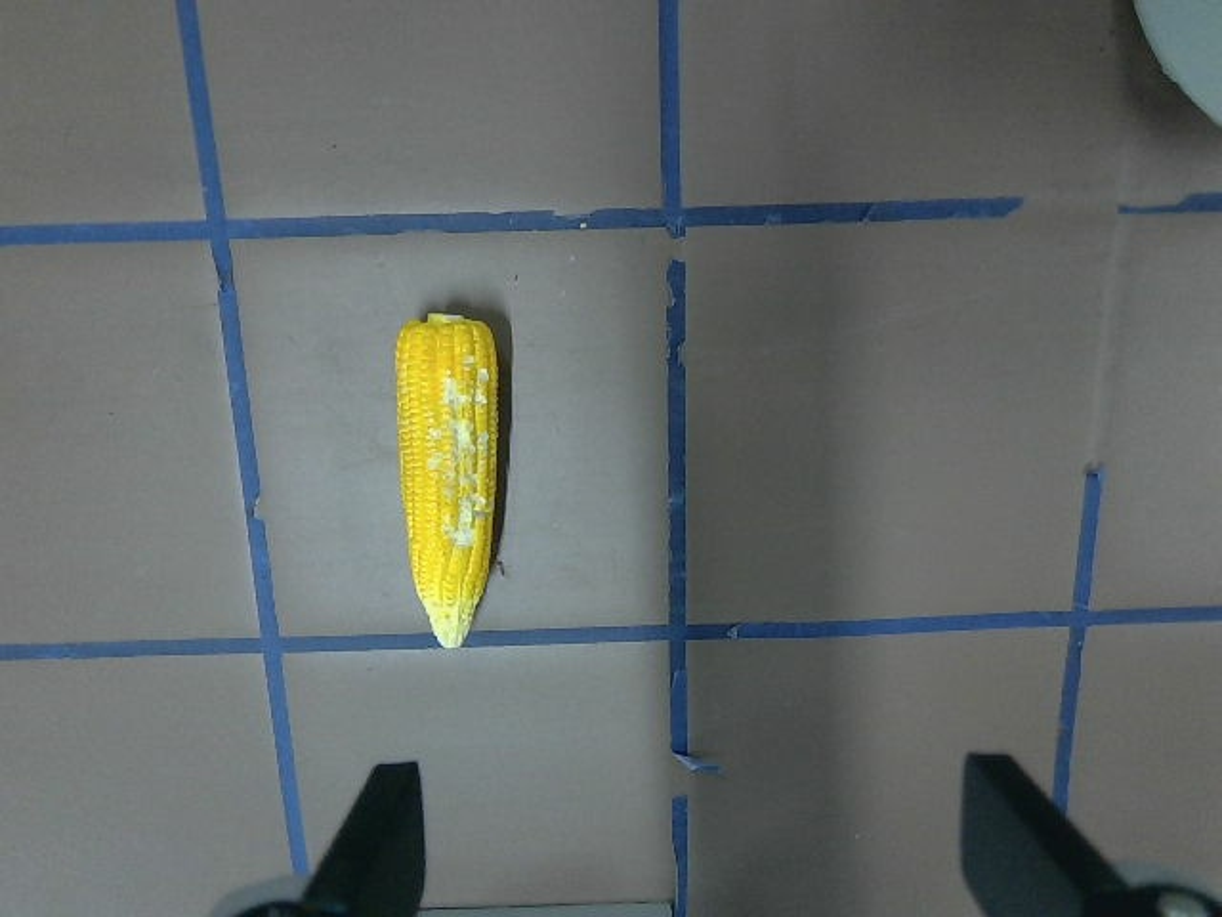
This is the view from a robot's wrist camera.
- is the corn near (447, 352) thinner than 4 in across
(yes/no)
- Yes.
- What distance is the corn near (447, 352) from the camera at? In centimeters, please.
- 43.4 cm.
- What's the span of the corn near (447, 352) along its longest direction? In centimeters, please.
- 18.0 cm.
